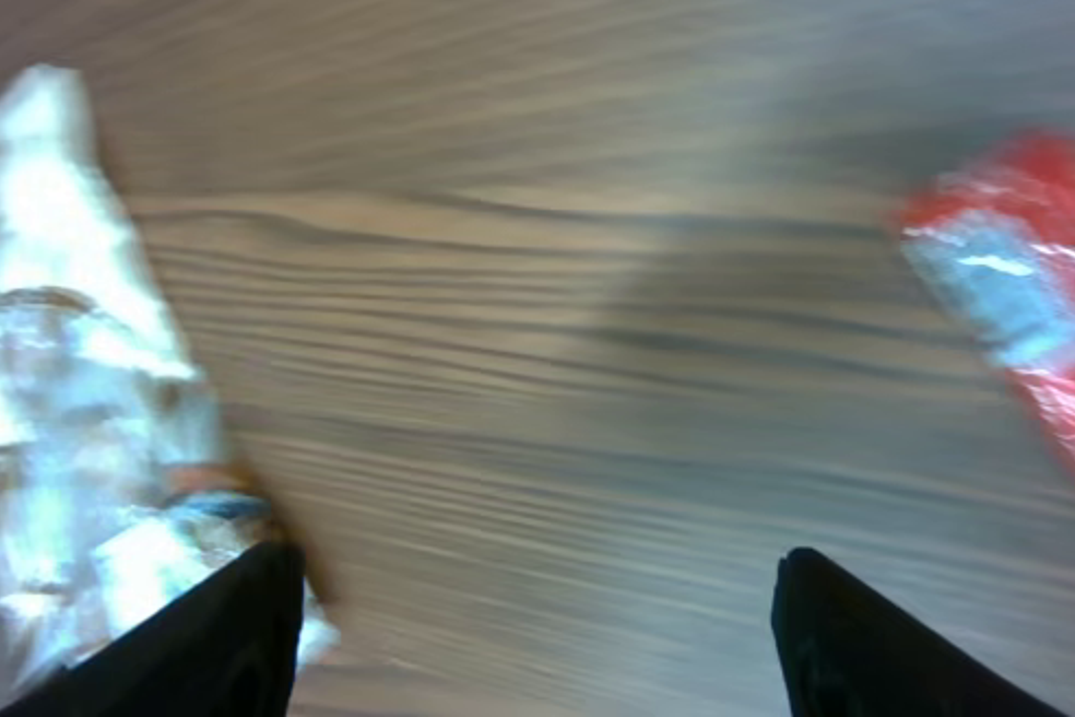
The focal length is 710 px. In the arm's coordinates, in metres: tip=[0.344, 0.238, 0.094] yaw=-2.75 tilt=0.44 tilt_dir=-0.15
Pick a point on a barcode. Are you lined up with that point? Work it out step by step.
Barcode: pixel (975, 259)
Spot straight below the gripper: (689, 383)
Error right in the picture ~ 0.060 m
Error up in the picture ~ 0.036 m
Picture right, in the arm's axes = (cos(yaw), sin(yaw)) = (cos(-2.75), sin(-2.75)) = (-0.924, -0.382)
Picture up, in the arm's axes = (-sin(yaw), cos(yaw)) = (0.382, -0.924)
Move = error right * picture right + error up * picture up = 0.060 * (-0.924, -0.382) + 0.036 * (0.382, -0.924) = (-0.042, -0.056) m
Goal = tip + move = (0.344, 0.238) + (-0.042, -0.056) = (0.302, 0.182) m
Distance to move = sqrt((-0.042)**2 + (-0.056)**2) = 0.070 m
Lined up (within 0.02 m)? 0.070 >= 0.02, so no
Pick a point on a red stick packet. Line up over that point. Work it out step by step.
Red stick packet: pixel (1019, 243)
Spot straight below the gripper: (689, 383)
Error right in the picture ~ 0.068 m
Error up in the picture ~ 0.040 m
Picture right, in the arm's axes = (cos(yaw), sin(yaw)) = (cos(-2.75), sin(-2.75)) = (-0.924, -0.382)
Picture up, in the arm's axes = (-sin(yaw), cos(yaw)) = (0.382, -0.924)
Move = error right * picture right + error up * picture up = 0.068 * (-0.924, -0.382) + 0.040 * (0.382, -0.924) = (-0.048, -0.063) m
Goal = tip + move = (0.344, 0.238) + (-0.048, -0.063) = (0.296, 0.175) m
Distance to move = sqrt((-0.048)**2 + (-0.063)**2) = 0.079 m
Lined up to begin with (within 0.02 m)? 0.079 >= 0.02, so no
